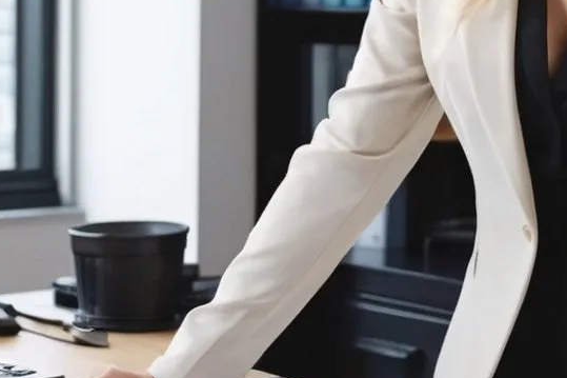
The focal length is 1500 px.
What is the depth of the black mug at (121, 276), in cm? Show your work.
Endpoints: (74, 275), (183, 275)
True size ≈ 14.6 cm
Size in pixels = 183 - 74 = 109 px
Distance from the camera = focal length · true size / size in pixels = 1500 · 14.6 / 109 = 200.9 cm
